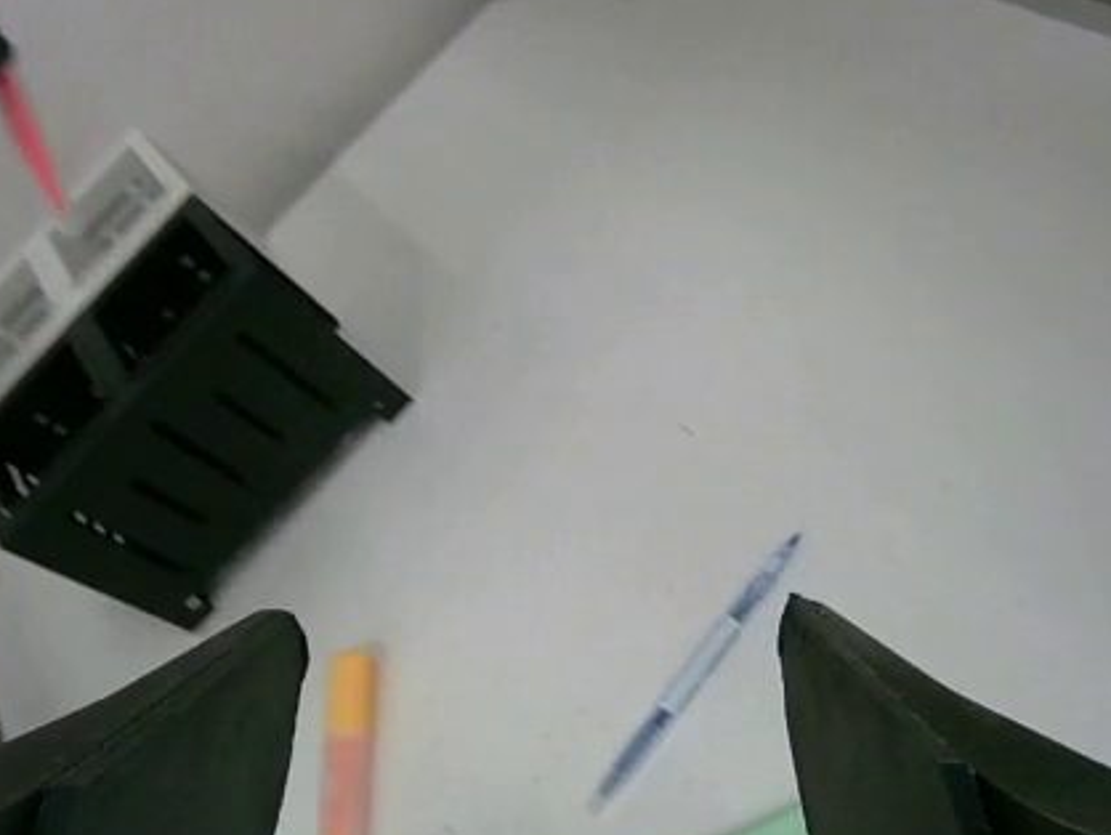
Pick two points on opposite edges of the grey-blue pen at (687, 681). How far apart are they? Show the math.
True size ~ 14.6 cm
Edges: (590, 809), (798, 536)
Apparent size = sqrt((798 - 590)**2 + (809 - 536)**2) = 343 px
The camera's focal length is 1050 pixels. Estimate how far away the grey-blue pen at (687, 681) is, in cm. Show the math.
Depth = focal length * true size / apparent size = 1050 * 14.6 / 343 = 44.7 cm
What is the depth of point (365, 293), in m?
0.671
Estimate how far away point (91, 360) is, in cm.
53.9
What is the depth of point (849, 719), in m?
0.113
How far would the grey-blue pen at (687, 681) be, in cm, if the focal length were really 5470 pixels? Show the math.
Depth = focal length * true size / apparent size = 5470 * 14.6 / 343 = 232.8 cm
